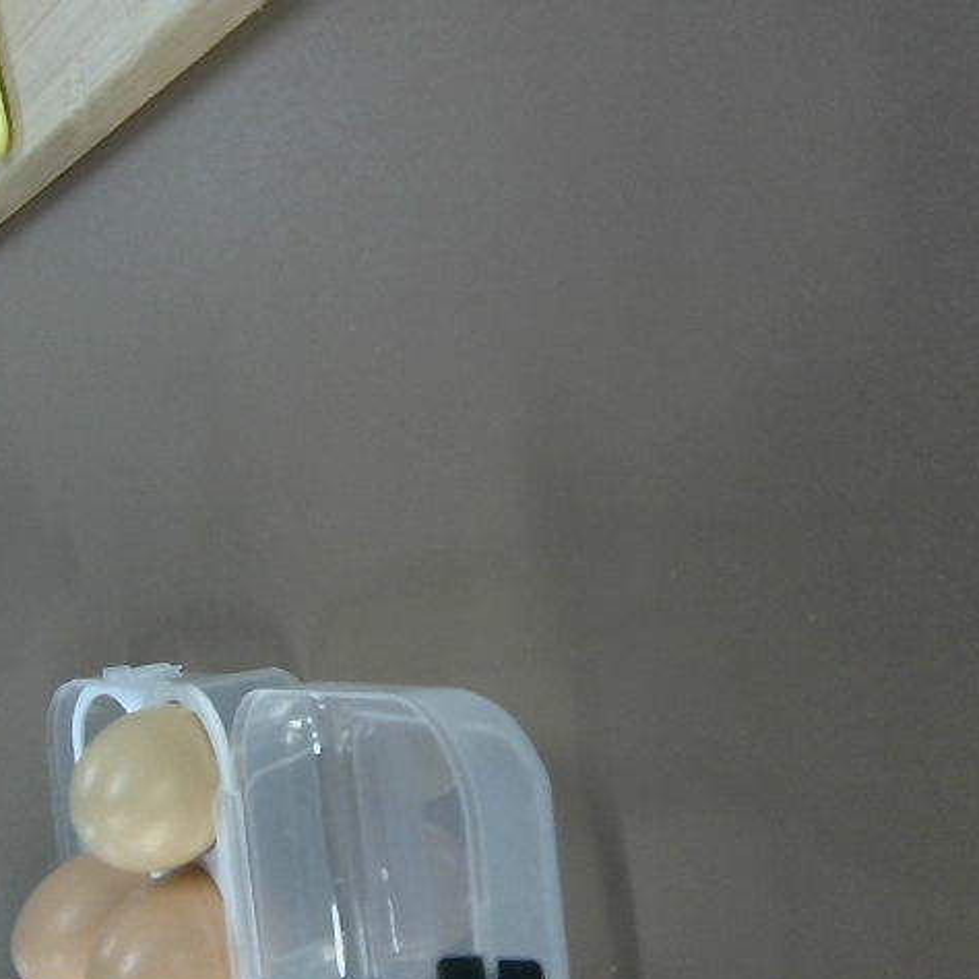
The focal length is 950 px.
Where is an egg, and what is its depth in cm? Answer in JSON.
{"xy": [145, 779], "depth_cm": 24.3}
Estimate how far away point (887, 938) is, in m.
0.165
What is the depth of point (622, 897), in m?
0.203
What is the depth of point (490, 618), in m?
0.226
